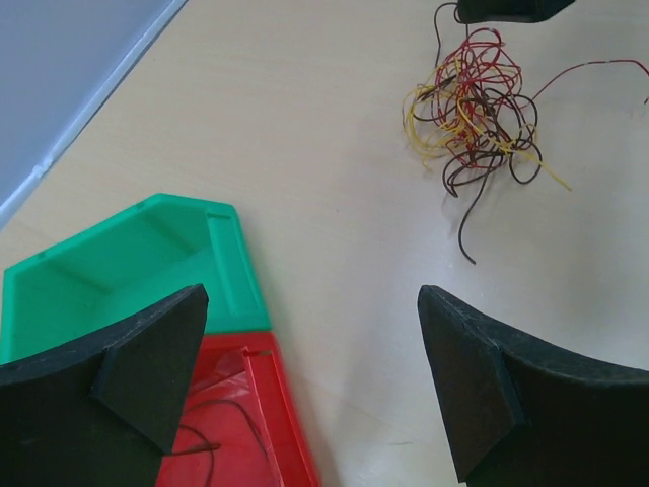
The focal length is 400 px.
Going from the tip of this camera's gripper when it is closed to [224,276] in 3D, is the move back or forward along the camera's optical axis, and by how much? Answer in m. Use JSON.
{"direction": "forward", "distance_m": 0.147}

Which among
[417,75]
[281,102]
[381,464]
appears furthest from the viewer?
[281,102]

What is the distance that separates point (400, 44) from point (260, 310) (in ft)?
1.041

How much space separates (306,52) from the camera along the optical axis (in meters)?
0.448

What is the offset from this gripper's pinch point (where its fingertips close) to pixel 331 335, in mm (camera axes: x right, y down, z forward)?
(9, 50, 155)

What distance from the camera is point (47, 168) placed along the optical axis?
48.4 centimetres

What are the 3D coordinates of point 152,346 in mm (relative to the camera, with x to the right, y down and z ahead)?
(-47, 26, 106)

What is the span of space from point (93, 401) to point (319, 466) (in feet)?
0.740

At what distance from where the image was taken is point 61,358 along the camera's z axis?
0.267 feet

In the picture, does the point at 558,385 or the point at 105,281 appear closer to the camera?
the point at 558,385

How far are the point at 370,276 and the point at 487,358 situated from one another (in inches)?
8.94

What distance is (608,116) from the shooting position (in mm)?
321

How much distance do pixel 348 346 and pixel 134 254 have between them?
0.197 metres

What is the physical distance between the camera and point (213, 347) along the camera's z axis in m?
0.252

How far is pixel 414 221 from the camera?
1.072 feet

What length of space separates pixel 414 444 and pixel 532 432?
0.697 feet

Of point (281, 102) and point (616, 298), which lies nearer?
point (616, 298)

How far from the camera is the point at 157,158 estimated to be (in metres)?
0.437

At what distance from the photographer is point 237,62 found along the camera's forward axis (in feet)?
1.552

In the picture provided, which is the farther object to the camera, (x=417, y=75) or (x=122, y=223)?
(x=417, y=75)

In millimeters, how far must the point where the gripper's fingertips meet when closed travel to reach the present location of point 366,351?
158

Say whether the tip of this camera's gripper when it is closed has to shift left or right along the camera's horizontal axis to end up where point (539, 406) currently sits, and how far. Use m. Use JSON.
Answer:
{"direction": "right", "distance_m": 0.042}

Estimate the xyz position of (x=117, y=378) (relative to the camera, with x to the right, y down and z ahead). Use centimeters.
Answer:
(-4.7, 2.9, 8.8)

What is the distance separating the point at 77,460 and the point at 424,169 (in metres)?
0.320

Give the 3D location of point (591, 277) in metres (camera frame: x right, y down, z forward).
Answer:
(0.184, 0.020, 0.274)

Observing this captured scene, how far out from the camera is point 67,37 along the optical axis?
48.0 cm

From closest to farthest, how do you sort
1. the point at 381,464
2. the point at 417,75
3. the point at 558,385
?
the point at 558,385, the point at 381,464, the point at 417,75
